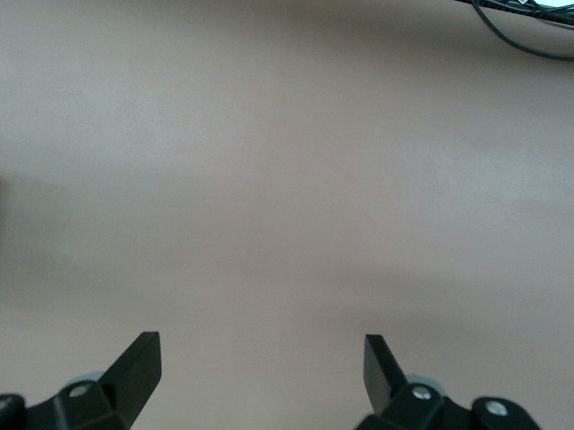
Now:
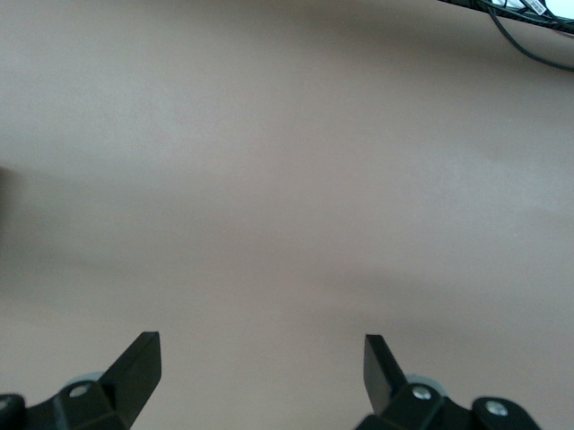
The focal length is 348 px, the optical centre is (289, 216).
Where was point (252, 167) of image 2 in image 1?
[239, 165]
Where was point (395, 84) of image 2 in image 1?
[380, 78]
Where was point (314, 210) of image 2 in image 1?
[302, 207]
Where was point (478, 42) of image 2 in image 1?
[462, 33]
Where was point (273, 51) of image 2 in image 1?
[256, 49]
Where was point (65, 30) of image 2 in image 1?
[46, 34]
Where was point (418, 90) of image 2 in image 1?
[403, 84]
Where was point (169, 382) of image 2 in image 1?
[163, 384]
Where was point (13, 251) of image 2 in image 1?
[3, 257]
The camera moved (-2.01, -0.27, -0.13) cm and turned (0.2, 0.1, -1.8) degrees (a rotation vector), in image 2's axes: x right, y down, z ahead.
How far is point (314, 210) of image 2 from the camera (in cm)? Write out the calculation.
Match in image 1: (302, 207)
Lens distortion: small
Without the rotation = (302, 207) rotated by (-0.2, -0.1, 1.8) degrees = (302, 209)
Parallax in x = 302 - 314 = -12 px
Pixels from centre = 302 - 289 = 13 px
Depth = (focal length · move right - pixels from centre · move ahead) / parallax = (348 · (-2.01) - 13 · (-0.13)) / (-12) = (-699.48 - (-1.69)) / (-12) = -697.79 / (-12) = 58.1 cm
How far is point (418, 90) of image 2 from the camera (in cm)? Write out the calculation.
Match in image 1: (403, 84)
Lens distortion: small
Without the rotation = (403, 84) rotated by (-0.2, -0.1, 1.8) degrees = (406, 89)
Parallax in x = 406 - 418 = -12 px
Pixels from centre = 406 - 289 = 117 px
Depth = (focal length · move right - pixels from centre · move ahead) / parallax = (348 · (-2.01) - 117 · (-0.13)) / (-12) = (-699.48 - (-15.21)) / (-12) = -684.27 / (-12) = 57.0 cm
